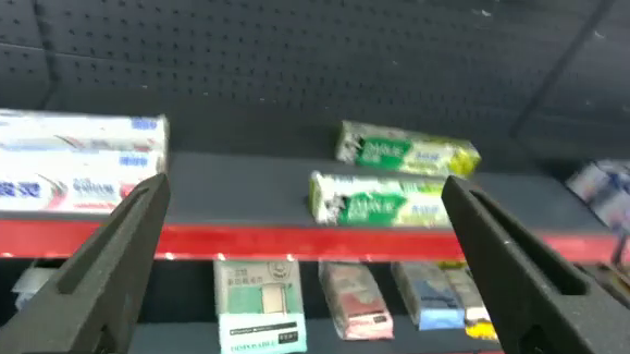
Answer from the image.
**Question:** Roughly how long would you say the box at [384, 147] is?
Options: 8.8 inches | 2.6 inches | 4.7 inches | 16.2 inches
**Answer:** 8.8 inches

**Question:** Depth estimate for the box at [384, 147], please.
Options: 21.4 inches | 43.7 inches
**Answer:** 21.4 inches

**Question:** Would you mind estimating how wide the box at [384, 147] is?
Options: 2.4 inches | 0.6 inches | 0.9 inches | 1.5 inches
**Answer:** 2.4 inches

